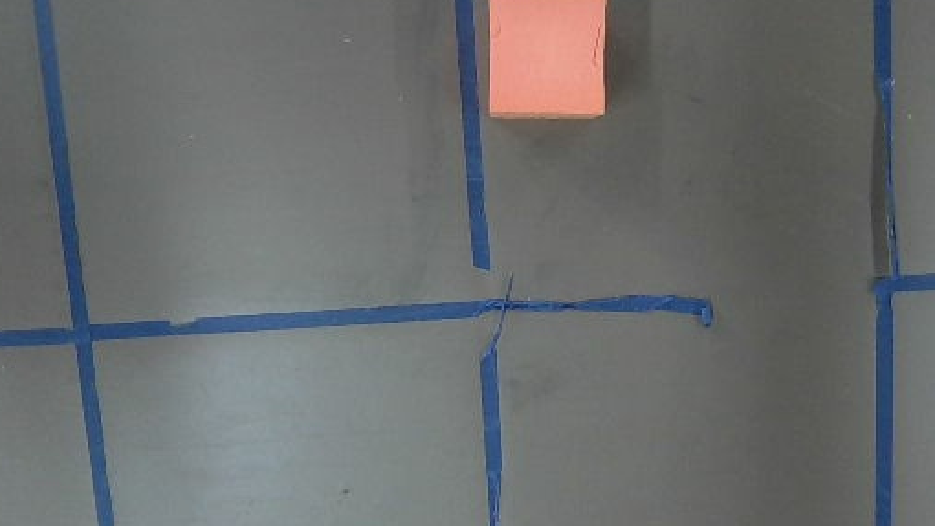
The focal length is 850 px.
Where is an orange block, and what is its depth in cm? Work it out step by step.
Pixel: (547, 33)
Endpoints: (490, 53), (604, 53)
Span in pixels = 604 - 490 = 114 px
Actual span: about 5.7 cm
Depth = focal length * actual span / span in pixels = 850 * 5.7 / 114 = 42.5 cm
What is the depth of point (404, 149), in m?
0.50
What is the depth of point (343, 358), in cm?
51.3
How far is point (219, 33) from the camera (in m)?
0.49
